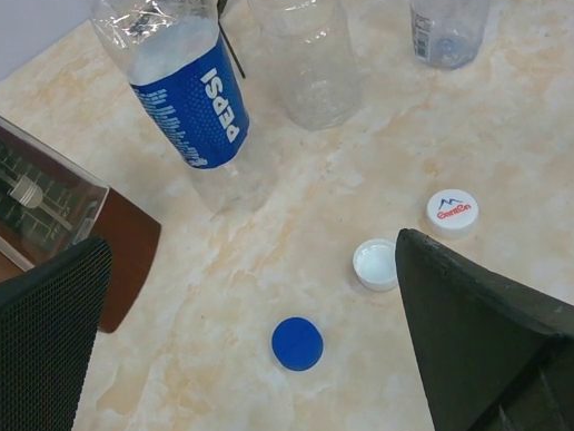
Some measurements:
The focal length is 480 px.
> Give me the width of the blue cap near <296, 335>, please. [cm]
2.9 cm.
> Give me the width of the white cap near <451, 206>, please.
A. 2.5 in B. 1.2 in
B.
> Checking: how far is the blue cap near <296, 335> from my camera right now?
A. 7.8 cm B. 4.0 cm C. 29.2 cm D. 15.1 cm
C.
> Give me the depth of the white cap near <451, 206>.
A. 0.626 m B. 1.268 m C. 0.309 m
C.
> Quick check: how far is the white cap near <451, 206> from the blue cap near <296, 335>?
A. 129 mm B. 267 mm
A.
